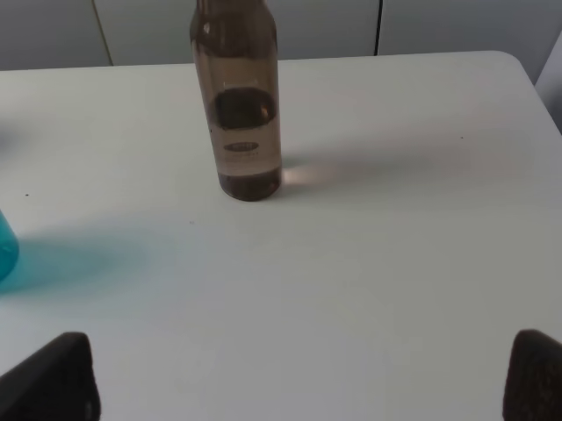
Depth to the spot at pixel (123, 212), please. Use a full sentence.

The spot at pixel (123, 212) lies at roughly 19.6 inches from the camera.

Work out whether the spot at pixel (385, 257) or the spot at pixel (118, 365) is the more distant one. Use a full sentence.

Measured from the camera, the farther of the spot at pixel (385, 257) and the spot at pixel (118, 365) is the spot at pixel (385, 257).

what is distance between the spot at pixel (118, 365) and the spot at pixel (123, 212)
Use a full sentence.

The distance separating the spot at pixel (118, 365) and the spot at pixel (123, 212) is roughly 6.2 inches.

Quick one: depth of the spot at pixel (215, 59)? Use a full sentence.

The picture puts the spot at pixel (215, 59) at a depth of 15.4 inches.

